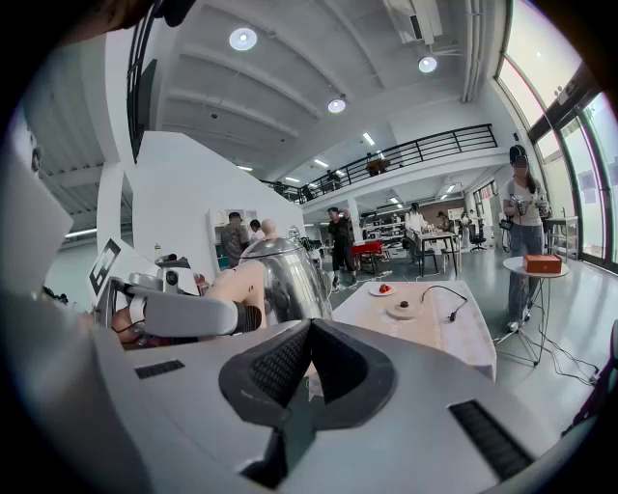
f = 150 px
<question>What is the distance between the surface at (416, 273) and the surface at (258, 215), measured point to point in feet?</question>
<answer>11.7 ft</answer>
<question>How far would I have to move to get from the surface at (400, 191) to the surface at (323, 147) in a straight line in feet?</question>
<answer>10.6 ft</answer>
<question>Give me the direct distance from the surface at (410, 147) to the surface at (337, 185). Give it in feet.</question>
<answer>9.2 ft</answer>
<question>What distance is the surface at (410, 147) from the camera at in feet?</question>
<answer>11.2 ft</answer>
